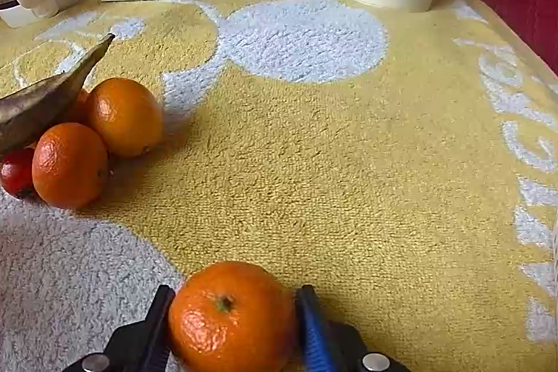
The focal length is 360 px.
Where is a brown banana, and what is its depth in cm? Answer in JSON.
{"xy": [15, 115], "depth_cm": 13.6}
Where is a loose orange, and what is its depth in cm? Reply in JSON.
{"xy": [231, 320], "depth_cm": 9.4}
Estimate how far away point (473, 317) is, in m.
0.114
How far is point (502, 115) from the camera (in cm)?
18.6
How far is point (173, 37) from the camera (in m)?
0.251
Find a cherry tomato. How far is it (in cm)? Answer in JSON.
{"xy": [18, 174], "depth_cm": 15.3}
